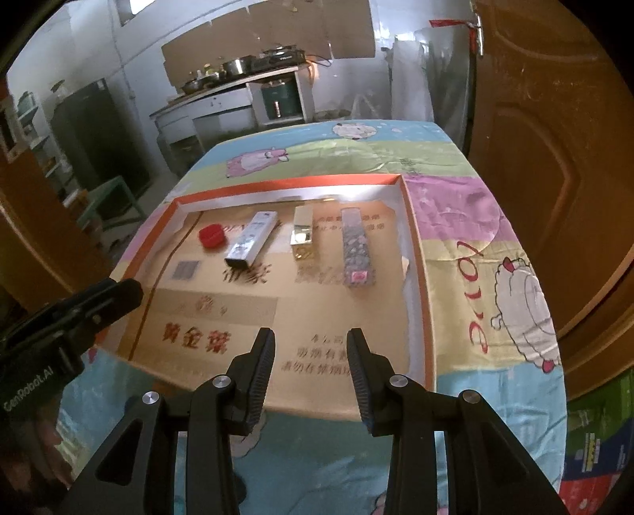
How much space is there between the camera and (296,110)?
138.8cm

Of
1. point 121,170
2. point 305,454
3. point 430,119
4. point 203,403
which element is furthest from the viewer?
point 121,170

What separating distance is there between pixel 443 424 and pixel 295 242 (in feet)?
0.577

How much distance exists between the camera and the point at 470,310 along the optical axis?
163 mm

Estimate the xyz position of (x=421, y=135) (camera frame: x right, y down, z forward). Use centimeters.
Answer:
(20.3, -25.5, 37.6)

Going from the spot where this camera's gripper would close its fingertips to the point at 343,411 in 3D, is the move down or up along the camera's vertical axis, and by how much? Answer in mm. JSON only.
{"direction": "down", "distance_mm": 54}

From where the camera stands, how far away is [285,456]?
0.405 feet

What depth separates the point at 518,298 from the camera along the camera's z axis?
0.158 m

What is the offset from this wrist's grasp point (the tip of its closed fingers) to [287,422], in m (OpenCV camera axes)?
(-0.018, 0.063, 0.010)

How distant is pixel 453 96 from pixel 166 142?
6.852ft

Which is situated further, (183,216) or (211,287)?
(183,216)

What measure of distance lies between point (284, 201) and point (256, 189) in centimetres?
3.7

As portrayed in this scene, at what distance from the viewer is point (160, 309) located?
8.37 inches

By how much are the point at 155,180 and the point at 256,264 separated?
2.835 m

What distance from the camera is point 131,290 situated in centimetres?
11.7

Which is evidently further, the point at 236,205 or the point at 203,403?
the point at 236,205

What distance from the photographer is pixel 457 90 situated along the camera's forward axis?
0.864m

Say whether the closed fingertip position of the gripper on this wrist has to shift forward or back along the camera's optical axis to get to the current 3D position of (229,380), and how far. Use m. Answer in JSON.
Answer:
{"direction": "back", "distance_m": 0.053}

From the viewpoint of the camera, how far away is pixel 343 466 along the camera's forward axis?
4.46 inches

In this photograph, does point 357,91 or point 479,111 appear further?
point 357,91

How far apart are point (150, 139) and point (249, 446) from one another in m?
2.918

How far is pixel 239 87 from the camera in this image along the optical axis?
1.190 metres

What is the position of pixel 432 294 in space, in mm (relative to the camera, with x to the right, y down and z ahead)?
(96, 18, 180)

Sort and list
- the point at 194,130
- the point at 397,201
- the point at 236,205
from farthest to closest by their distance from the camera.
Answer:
the point at 194,130 > the point at 236,205 > the point at 397,201

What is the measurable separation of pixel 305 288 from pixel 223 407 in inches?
5.47

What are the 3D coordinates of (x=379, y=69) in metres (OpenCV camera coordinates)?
(0.502, -1.508, 1.318)

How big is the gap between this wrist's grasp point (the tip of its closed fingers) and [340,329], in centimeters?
5.0
